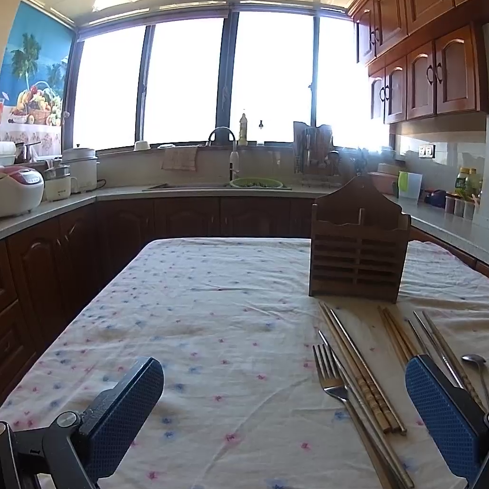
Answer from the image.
Quick check: width of the slatted wooden utensil holder @ (359,251)?
(1) 144 mm
(2) 273 mm

1

Say which is more distant from the camera: the cloth-covered table @ (221,323) or the metal fork @ (335,384).
(1) the metal fork
(2) the cloth-covered table

2

How long would a straight line from the long metal spoon @ (474,359) to the cloth-covered table @ (221,323) be?
(1) 315 mm
(2) 552 mm
(3) 970 mm

1

Is the long metal spoon @ (474,359) farther from the camera than the slatted wooden utensil holder @ (359,251), or is it the other way around?
(1) the long metal spoon
(2) the slatted wooden utensil holder

2

